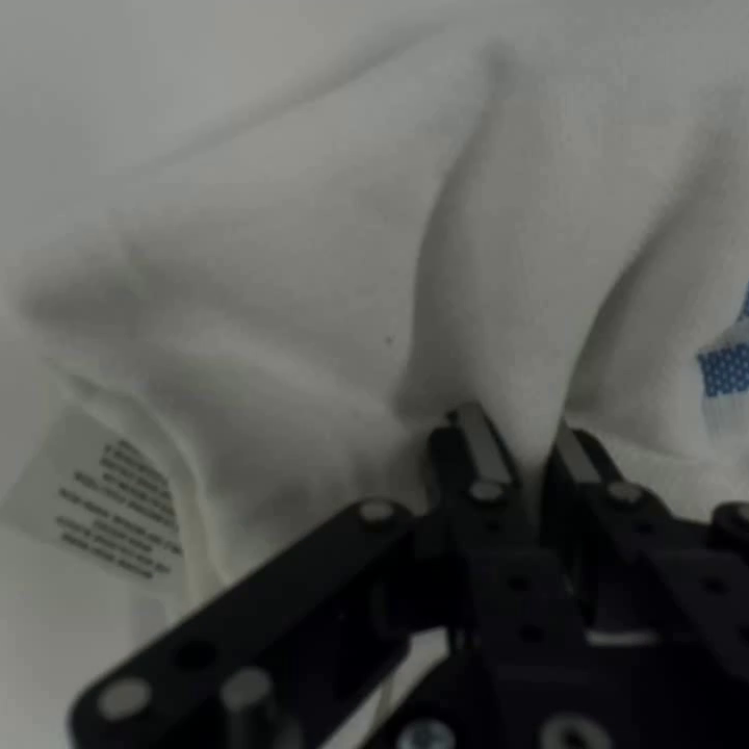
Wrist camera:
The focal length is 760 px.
Width across the white tag, please.
1. 0.2 inches
2. 1.5 inches
3. 0.7 inches
4. 0.4 inches
2. 1.5 inches
How far is it from the cloth located at (464,235) over to the white tag located at (89,495)?
1. 4.0 inches
2. 6.1 inches
3. 2.6 inches
4. 9.4 inches
1. 4.0 inches
Could you estimate how far the white tag is from the camera?
1. 11.6 inches
2. 6.9 inches
2. 6.9 inches
